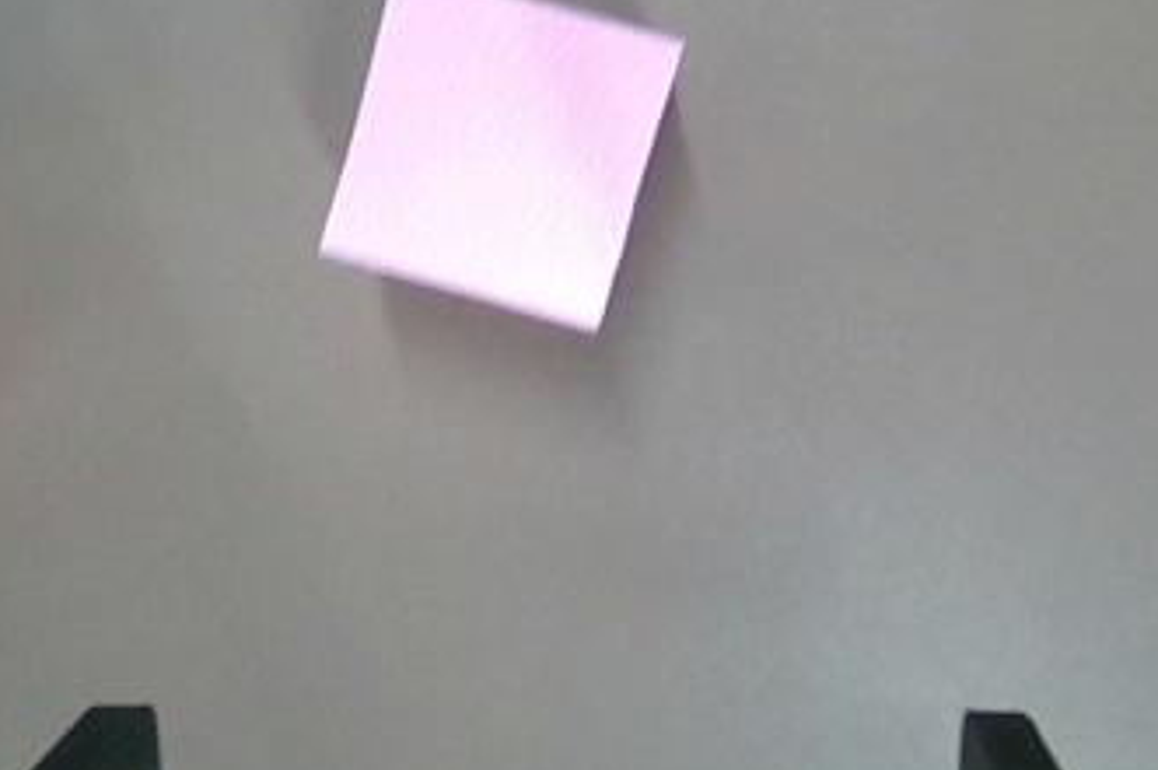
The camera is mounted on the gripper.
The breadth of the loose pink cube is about 6 centimetres.
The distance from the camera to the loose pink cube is 27 centimetres.
